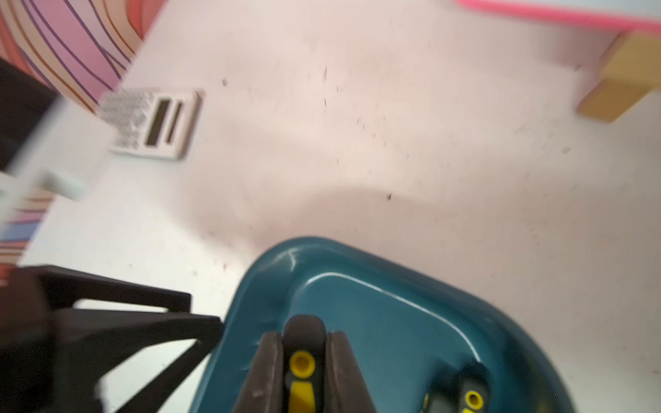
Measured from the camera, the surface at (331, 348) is 82 millimeters away.
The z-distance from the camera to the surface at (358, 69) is 233 millimeters.
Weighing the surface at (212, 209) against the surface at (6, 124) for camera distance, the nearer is the surface at (6, 124).
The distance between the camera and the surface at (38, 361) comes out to 83 millimeters.
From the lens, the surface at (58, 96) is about 89 millimeters away.
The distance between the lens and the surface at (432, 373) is 173 millimeters.
